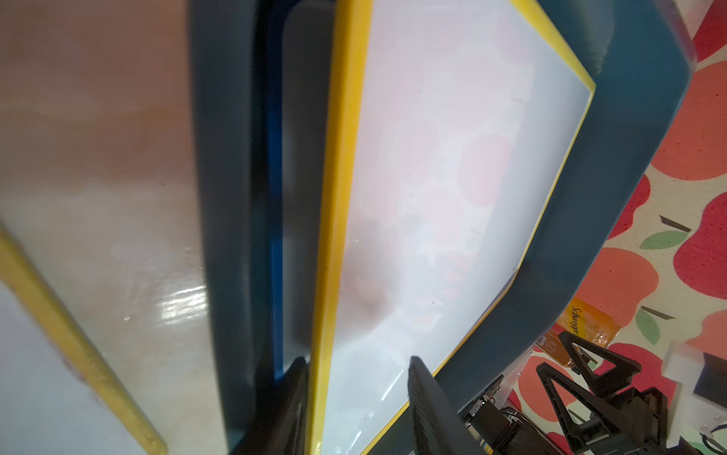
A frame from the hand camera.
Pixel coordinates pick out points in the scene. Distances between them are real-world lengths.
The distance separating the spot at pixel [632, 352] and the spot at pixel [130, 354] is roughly 33.7 inches.
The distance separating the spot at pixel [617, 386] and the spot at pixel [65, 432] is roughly 19.5 inches.
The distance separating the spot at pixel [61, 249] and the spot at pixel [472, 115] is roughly 6.0 inches.
